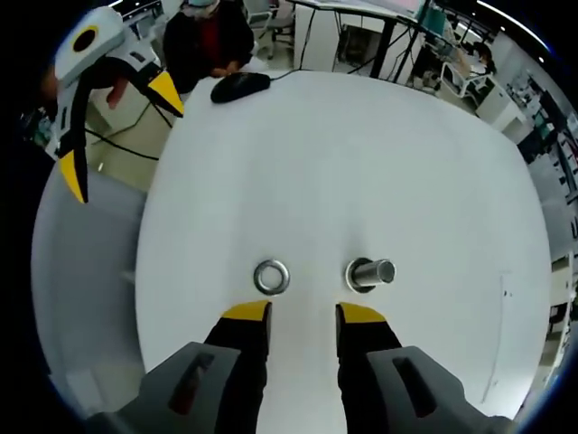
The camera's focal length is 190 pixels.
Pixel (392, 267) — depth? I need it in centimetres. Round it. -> Depth: 12 cm.
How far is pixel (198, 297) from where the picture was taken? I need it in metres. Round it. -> Roughly 0.17 m from the viewpoint.
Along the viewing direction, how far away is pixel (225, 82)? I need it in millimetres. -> The camera is 250 mm from pixel (225, 82).
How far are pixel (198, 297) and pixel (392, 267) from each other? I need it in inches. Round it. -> My estimate is 7 in.
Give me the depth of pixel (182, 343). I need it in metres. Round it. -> Around 0.15 m.
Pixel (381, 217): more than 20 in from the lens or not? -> Nope
